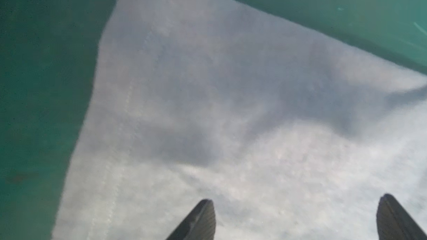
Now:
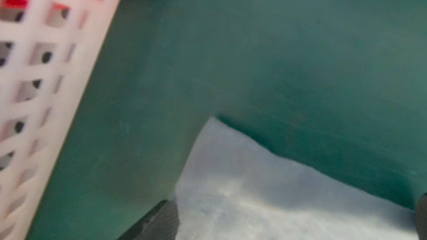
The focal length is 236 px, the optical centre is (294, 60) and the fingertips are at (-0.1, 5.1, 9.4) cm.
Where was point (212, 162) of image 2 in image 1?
out of view
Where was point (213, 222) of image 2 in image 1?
[153, 60]
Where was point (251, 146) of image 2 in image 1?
out of view
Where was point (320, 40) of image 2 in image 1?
out of view
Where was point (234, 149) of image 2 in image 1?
out of view
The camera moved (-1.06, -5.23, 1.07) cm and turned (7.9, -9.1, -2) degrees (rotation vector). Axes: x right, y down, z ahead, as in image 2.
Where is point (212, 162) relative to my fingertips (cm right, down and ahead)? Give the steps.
Match in image 1: out of view, so can't triangulate
Depth by eye ≈ 10.2 cm
Right of the camera ≈ -3.5 cm
Down from the camera ≈ 4.1 cm
From the fingertips = (right, down, depth) − fingertips = (-3.5, 4.1, 10.2) − (-0.1, 5.1, 9.4) = (-3.4, -1.0, 0.8) cm
Between the fingers? maybe
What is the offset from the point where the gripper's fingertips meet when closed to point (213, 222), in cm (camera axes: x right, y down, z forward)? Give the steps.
Match in image 1: (153, 60)
Lens distortion: small, but non-square pixels can throw off triangulation
Depth by eye ≈ 10.2 cm
Right of the camera ≈ -3.5 cm
Down from the camera ≈ 6.5 cm
From the fingertips = (right, down, depth) − fingertips = (-3.5, 6.5, 10.2) − (-0.1, 5.1, 9.4) = (-3.4, 1.4, 0.8) cm
Between the fingers? maybe
